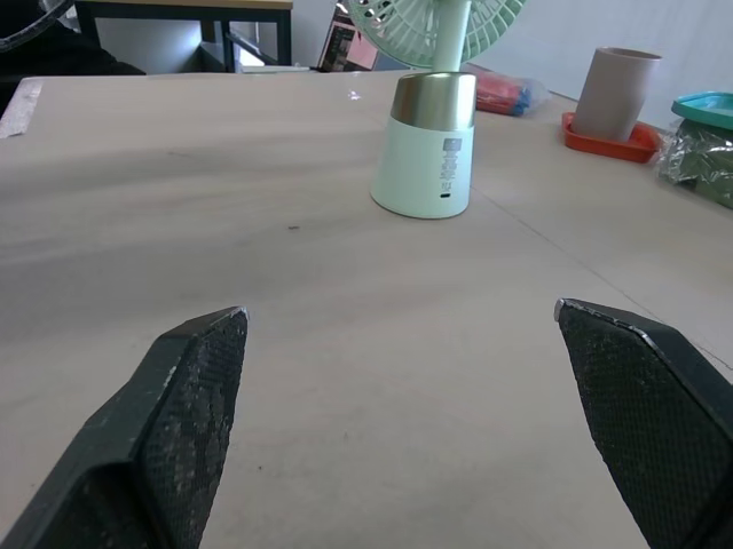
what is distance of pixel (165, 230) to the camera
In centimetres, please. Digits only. 30
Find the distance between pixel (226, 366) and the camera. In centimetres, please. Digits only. 9
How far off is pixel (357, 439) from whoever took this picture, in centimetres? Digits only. 18
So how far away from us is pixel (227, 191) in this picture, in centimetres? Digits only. 35
